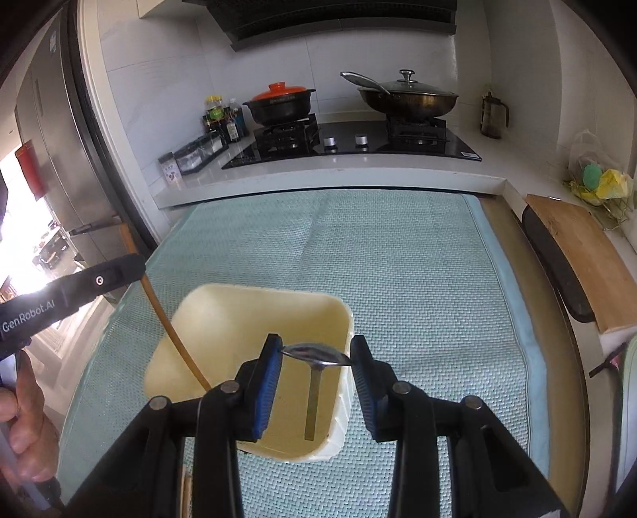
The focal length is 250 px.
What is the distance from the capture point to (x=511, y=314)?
10.57 inches

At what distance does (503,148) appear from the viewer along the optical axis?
1.871 feet

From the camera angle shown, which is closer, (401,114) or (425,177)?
(425,177)

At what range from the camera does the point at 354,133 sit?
2.337ft

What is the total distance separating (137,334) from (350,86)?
1.10 m

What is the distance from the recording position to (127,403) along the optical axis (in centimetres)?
26.1

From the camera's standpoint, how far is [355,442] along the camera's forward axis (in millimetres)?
211

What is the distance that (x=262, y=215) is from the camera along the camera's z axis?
1.746ft

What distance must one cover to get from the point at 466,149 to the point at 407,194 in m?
0.29

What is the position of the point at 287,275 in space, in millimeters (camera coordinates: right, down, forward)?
(-44, -1, 398)

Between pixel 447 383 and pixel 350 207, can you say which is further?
pixel 350 207

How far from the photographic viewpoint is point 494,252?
35.3 cm

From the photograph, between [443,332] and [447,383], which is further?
[443,332]

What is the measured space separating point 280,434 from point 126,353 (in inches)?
12.65

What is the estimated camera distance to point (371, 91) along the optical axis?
0.54m

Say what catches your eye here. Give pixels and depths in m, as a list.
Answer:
- steel spoon (317, 357): 0.114 m
- cream bin (207, 319): 0.225 m
- green mat (398, 259): 0.380 m

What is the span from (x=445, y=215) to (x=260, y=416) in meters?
0.49

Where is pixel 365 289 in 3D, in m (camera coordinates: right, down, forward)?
(0.073, 0.020, 0.349)
